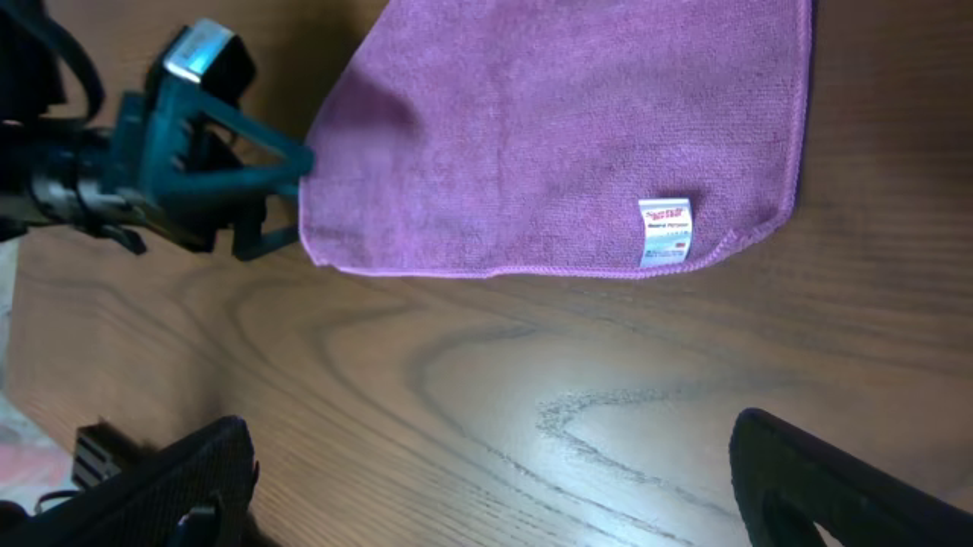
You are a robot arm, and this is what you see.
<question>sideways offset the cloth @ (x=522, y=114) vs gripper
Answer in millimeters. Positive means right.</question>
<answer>+21</answer>
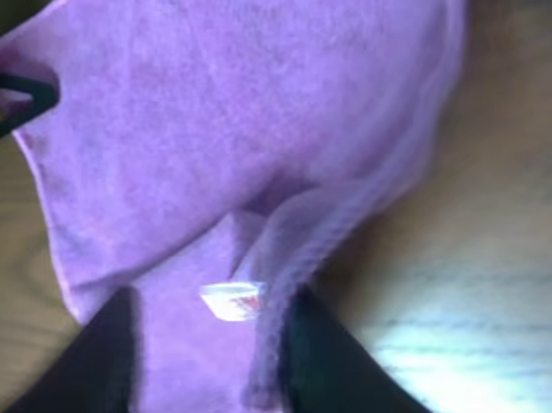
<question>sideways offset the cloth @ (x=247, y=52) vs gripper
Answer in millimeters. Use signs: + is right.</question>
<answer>+22</answer>
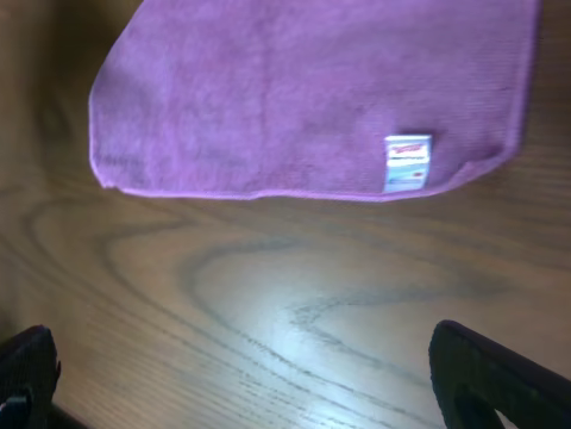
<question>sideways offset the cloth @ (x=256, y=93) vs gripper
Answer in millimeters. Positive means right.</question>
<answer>+13</answer>
